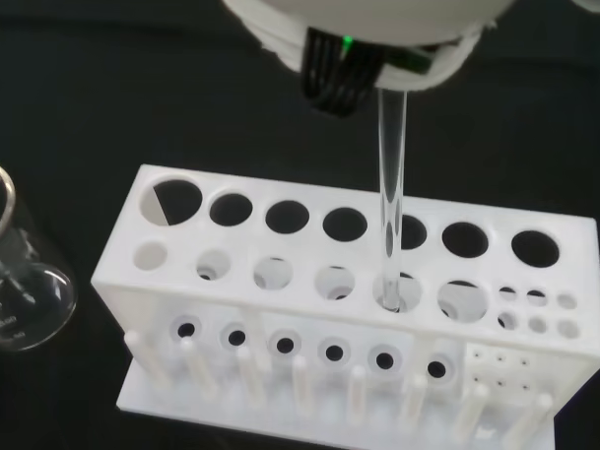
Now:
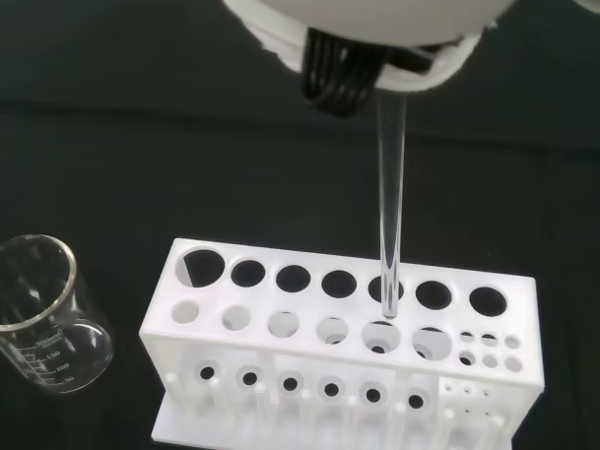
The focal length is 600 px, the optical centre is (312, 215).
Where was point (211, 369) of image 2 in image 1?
[191, 326]
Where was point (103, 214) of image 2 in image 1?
[72, 143]
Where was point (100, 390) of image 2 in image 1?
[59, 348]
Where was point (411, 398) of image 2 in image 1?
[431, 365]
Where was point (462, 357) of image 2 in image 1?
[501, 319]
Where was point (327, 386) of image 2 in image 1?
[329, 349]
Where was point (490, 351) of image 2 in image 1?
[537, 311]
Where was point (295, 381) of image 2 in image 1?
[290, 342]
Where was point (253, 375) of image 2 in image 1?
[241, 334]
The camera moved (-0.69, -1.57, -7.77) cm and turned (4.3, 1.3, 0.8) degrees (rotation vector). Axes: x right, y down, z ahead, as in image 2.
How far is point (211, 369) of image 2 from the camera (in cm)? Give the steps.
In image 1: (191, 326)
Lens distortion: small
Without the rotation = (191, 326) rotated by (-4.3, -1.3, -0.8) degrees = (176, 376)
Disparity in x = 176 - 211 = -35 px
Pixels from centre = 176 - 312 = -136 px
Depth = (focal length * move right - pixels from centre * move ahead) / disparity = (600 * (-0.69) - (-136) * (-7.77)) / (-35) = (-414 - 1056.72) / (-35) = -1470.72 / (-35) = 42.0 cm
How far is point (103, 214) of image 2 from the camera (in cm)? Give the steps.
In image 1: (72, 143)
Lens distortion: small
Without the rotation = (72, 143) rotated by (-4.3, -1.3, -0.8) degrees = (57, 191)
Disparity in x = 57 - 103 = -46 px
Pixels from centre = 57 - 312 = -255 px
Depth = (focal length * move right - pixels from centre * move ahead) / disparity = (600 * (-0.69) - (-255) * (-7.77)) / (-46) = (-414 - 1981.35) / (-46) = -2395.35 / (-46) = 52.1 cm
